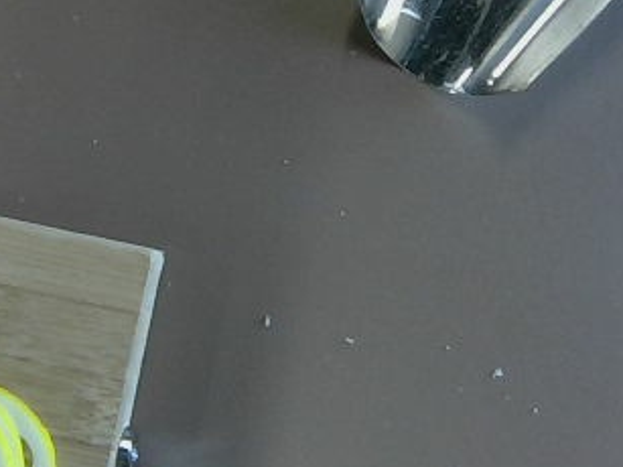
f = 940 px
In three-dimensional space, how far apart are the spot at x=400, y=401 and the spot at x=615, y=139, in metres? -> About 0.116 m.
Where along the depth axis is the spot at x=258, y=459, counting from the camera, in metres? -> About 0.327 m.
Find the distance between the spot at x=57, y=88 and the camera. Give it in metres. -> About 0.326 m.
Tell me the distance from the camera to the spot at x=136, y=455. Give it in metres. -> About 0.325 m.
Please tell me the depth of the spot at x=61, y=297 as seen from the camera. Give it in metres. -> About 0.315 m.
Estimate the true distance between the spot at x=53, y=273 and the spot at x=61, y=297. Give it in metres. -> About 0.008 m.
